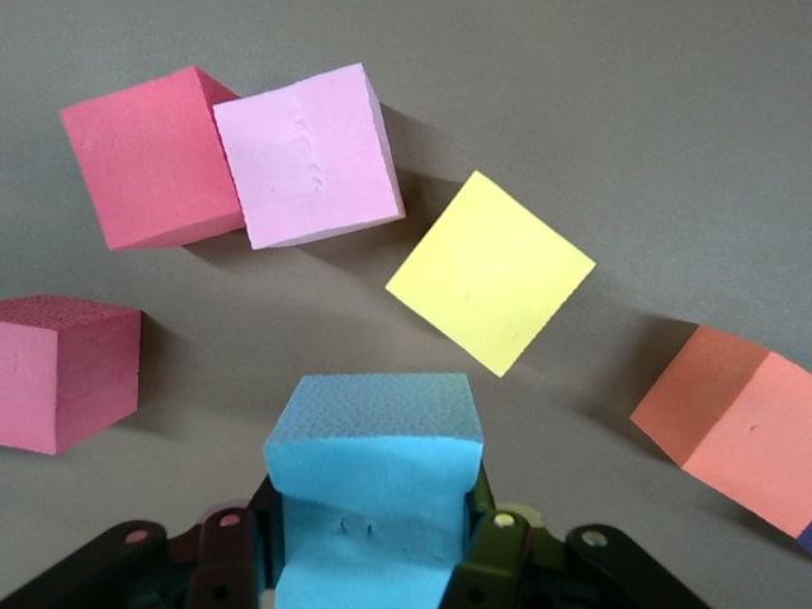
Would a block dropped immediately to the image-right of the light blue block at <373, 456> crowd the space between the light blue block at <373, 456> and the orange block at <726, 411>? yes
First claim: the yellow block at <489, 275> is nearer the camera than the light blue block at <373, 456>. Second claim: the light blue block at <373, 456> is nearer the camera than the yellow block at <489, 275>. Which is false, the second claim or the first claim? the first claim
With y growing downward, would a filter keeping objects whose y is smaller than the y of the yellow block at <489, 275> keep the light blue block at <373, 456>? no
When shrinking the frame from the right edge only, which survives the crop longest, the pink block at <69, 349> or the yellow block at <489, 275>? the pink block
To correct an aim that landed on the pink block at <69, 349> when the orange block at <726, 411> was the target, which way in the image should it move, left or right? right
